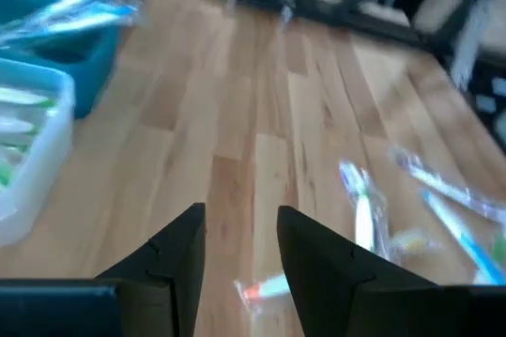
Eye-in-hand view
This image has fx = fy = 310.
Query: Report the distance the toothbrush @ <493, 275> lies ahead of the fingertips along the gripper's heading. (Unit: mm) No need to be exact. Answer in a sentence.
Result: In the gripper's forward direction, the gap from the tips to the toothbrush @ <493, 275> measures 128 millimeters.
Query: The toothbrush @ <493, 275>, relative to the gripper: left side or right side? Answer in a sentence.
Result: With respect to the fingers, the toothbrush @ <493, 275> is located on the right.
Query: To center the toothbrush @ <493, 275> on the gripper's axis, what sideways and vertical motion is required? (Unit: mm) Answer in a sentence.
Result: Aligning the claw with the toothbrush @ <493, 275> in the tool frame takes 240 millimeters to the right and 126 millimeters down.
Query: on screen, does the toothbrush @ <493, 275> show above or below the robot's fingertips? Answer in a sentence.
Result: The toothbrush @ <493, 275> appears below the robot's fingertips in the camera image.
